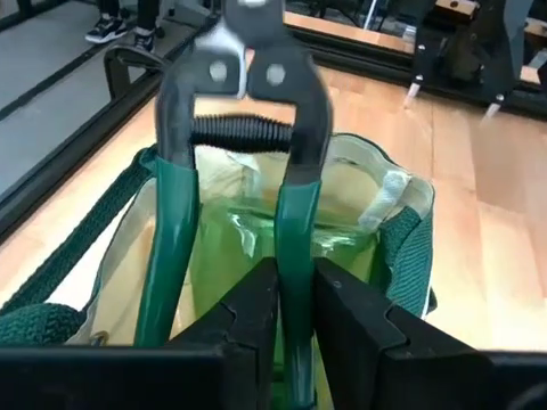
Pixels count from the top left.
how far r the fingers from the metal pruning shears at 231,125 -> 4.7cm.
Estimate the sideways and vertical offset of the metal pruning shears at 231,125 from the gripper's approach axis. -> Left by 1.8cm; up by 4.1cm.
